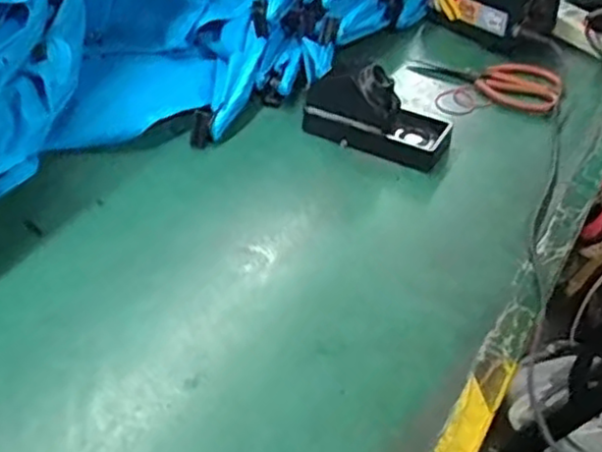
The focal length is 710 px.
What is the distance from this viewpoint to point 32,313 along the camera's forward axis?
567 millimetres

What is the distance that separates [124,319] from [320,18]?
41.8 centimetres

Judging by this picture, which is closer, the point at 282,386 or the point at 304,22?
the point at 282,386

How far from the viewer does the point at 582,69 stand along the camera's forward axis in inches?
31.10

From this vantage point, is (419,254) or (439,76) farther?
(439,76)

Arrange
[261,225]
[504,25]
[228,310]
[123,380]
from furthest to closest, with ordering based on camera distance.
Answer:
1. [504,25]
2. [261,225]
3. [228,310]
4. [123,380]

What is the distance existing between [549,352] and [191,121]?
63.4cm

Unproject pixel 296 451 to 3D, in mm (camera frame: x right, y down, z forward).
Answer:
(-3, 154, 480)

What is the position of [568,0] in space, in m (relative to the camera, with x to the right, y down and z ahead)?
(0.327, -0.275, 0.854)

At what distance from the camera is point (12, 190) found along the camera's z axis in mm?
654

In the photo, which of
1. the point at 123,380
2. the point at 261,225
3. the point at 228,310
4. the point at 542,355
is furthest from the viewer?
the point at 542,355

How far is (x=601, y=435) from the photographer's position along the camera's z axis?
90.1 centimetres

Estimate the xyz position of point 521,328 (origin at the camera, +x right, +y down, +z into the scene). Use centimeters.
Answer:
(18.0, 8.4, 56.6)

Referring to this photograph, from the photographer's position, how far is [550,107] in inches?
30.00

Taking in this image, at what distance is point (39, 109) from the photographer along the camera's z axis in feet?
2.049

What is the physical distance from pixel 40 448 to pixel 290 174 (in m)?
0.342

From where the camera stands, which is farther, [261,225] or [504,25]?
[504,25]

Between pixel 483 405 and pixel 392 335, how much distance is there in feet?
0.306

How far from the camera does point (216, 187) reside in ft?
2.294

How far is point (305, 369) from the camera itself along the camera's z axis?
535mm

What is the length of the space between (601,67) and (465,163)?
0.222 m

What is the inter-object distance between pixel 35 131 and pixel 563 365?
754 millimetres

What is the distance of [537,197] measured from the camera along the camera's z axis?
2.197 ft
